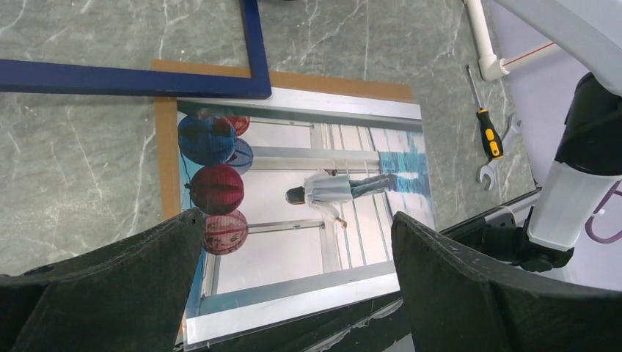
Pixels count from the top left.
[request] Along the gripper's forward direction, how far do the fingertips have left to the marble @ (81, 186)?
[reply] Estimated 4 in.
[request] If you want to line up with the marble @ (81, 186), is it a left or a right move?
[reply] The answer is left.
